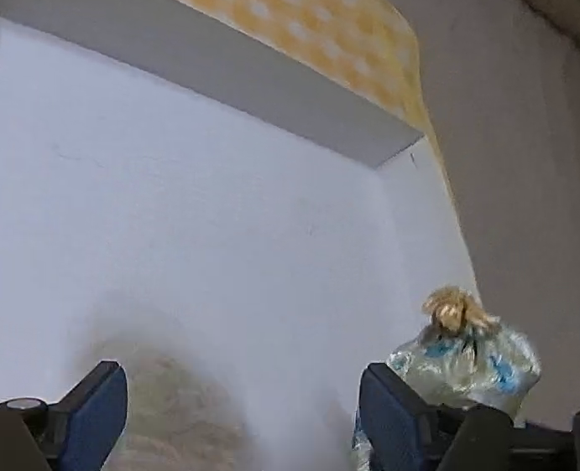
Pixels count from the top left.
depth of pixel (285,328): 31.9 centimetres
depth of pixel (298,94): 37.0 centimetres
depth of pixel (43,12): 27.1 centimetres
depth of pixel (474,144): 63.4 centimetres
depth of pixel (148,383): 24.7 centimetres
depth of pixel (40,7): 26.7 centimetres
